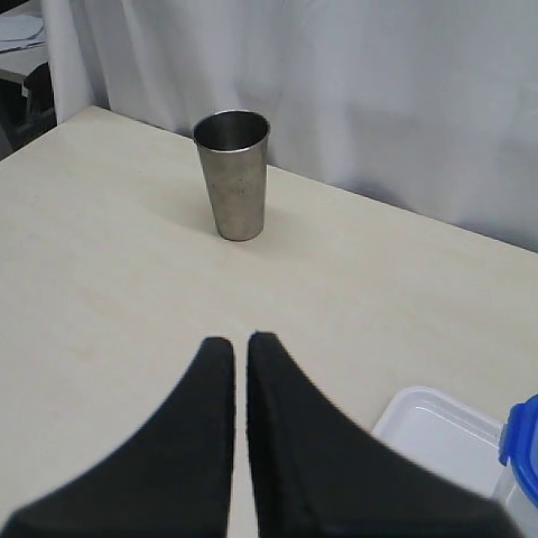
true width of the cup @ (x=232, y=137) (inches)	3
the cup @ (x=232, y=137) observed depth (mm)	693
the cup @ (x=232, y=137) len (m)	0.16
